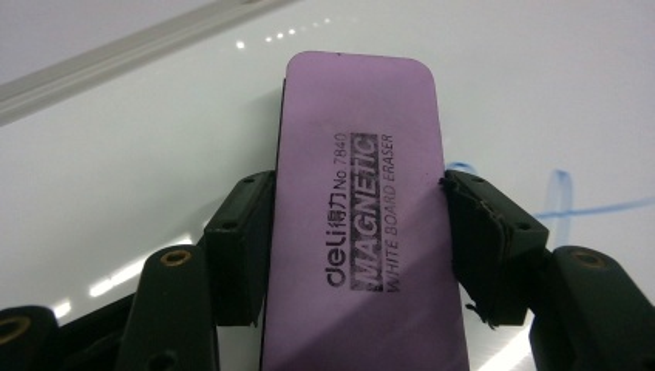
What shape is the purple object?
Rectangular with rounded corners
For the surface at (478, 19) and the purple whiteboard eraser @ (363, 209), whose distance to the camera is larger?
The surface at (478, 19)
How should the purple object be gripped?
Firmly by its two long sides
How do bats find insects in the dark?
Many bats use echolocation, making high-pitched calls and listening for the echoes.
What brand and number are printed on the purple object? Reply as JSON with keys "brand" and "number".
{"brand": "deli", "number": "7840"}
